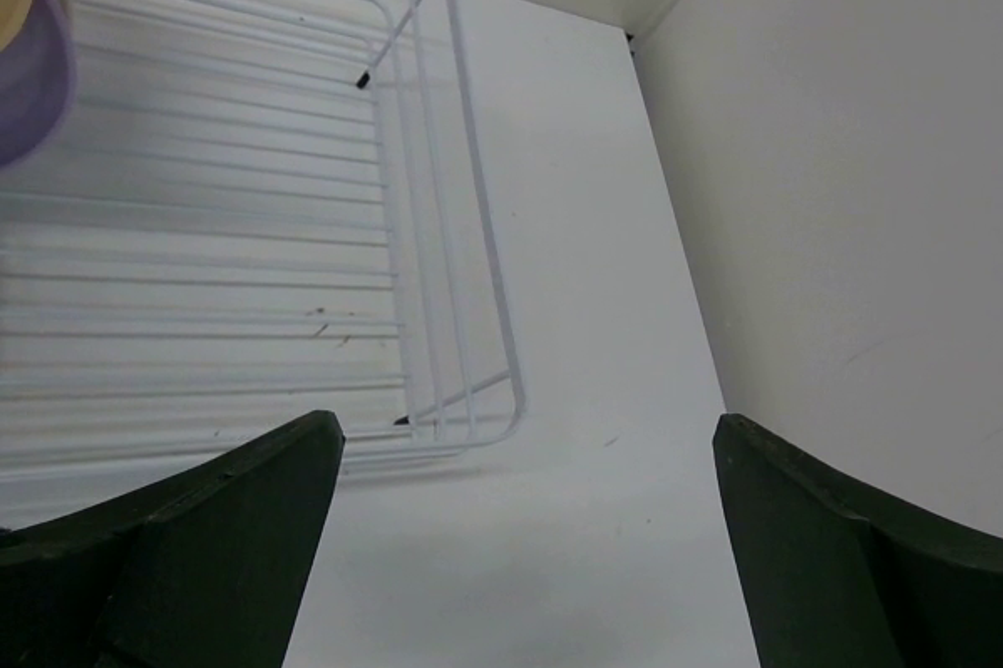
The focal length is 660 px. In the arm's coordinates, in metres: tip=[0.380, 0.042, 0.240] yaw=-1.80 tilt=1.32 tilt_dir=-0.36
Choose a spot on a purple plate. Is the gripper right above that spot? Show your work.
Purple plate: pixel (39, 59)
Where the gripper would land: (342, 541)
Gap right in the picture ~ -0.152 m
Gap up in the picture ~ 0.154 m
Picture right, in the arm's axes = (cos(yaw), sin(yaw)) = (cos(-1.80), sin(-1.80)) = (-0.227, -0.974)
Picture up, in the arm's axes = (-sin(yaw), cos(yaw)) = (0.974, -0.227)
Move = gap right * picture right + gap up * picture up = -0.152 * (-0.227, -0.974) + 0.154 * (0.974, -0.227) = (0.184, 0.113) m
New position = tip + move = (0.380, 0.042) + (0.184, 0.113) = (0.564, 0.155) m
Length of the move = sqrt(0.184**2 + 0.113**2) = 0.216 m
Lined up (within 0.02 m)? 0.216 >= 0.02, so no
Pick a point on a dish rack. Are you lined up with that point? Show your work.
Dish rack: pixel (246, 240)
Where the gripper would land: (342, 541)
Gap right in the picture ~ -0.074 m
Gap up in the picture ~ 0.158 m
Picture right, in the arm's axes = (cos(yaw), sin(yaw)) = (cos(-1.80), sin(-1.80)) = (-0.227, -0.974)
Picture up, in the arm's axes = (-sin(yaw), cos(yaw)) = (0.974, -0.227)
Move = gap right * picture right + gap up * picture up = -0.074 * (-0.227, -0.974) + 0.158 * (0.974, -0.227) = (0.171, 0.036) m
New position = tip + move = (0.380, 0.042) + (0.171, 0.036) = (0.551, 0.078) m
Length of the move = sqrt(0.171**2 + 0.036**2) = 0.175 m
Lined up (within 0.02 m)? 0.175 >= 0.02, so no
